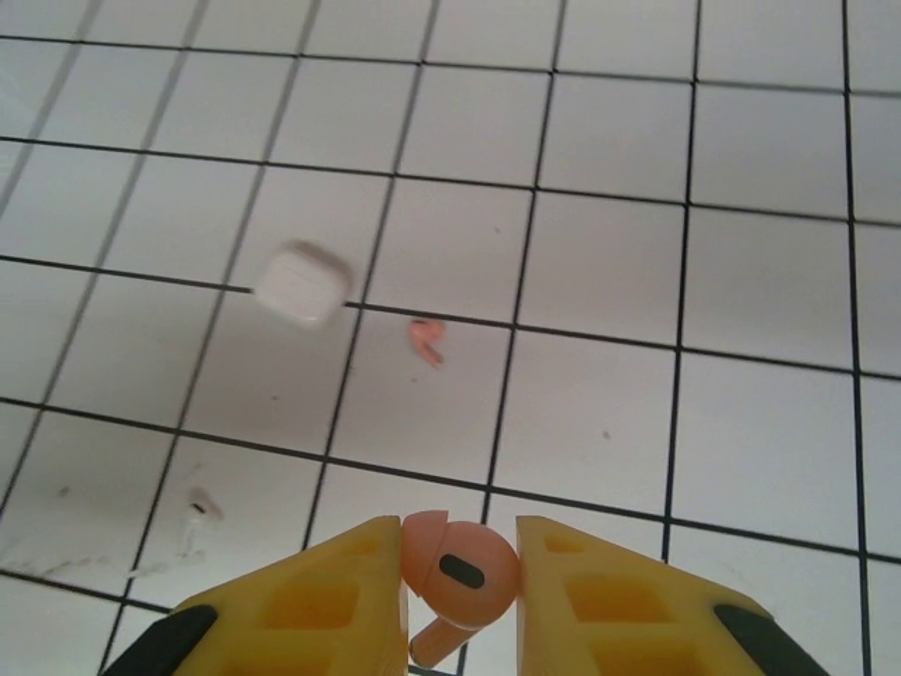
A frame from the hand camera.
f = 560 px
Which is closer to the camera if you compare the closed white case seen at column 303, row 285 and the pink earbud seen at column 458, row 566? the pink earbud
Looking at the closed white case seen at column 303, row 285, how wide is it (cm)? roughly 5.7 centimetres
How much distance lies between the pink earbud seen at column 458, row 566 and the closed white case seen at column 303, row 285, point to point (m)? roughly 0.299 metres
